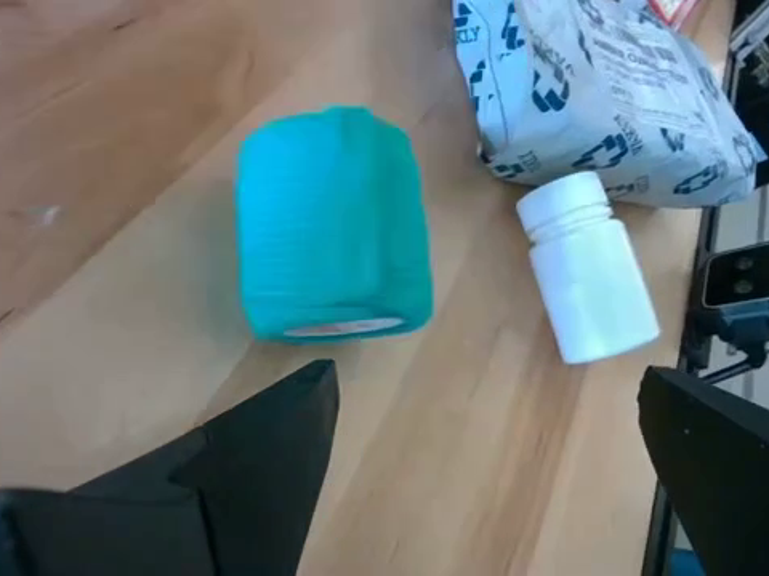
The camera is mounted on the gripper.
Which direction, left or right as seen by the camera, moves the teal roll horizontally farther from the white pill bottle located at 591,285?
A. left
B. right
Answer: A
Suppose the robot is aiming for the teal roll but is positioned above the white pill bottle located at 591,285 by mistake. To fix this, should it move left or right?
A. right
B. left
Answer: B
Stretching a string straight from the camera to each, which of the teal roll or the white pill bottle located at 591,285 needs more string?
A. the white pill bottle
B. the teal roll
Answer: A
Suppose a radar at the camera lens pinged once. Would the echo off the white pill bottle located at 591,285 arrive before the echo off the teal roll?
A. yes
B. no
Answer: B
